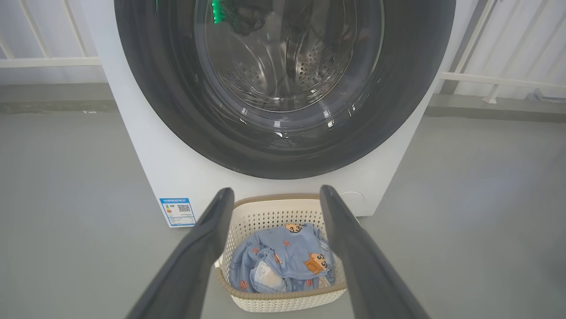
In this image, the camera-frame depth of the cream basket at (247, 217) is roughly 53 cm.
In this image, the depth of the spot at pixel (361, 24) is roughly 35 cm.
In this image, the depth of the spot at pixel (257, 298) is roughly 35 cm.
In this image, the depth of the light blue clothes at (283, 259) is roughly 43 cm.
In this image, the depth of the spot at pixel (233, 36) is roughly 36 cm.
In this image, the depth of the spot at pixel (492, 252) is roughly 57 cm.
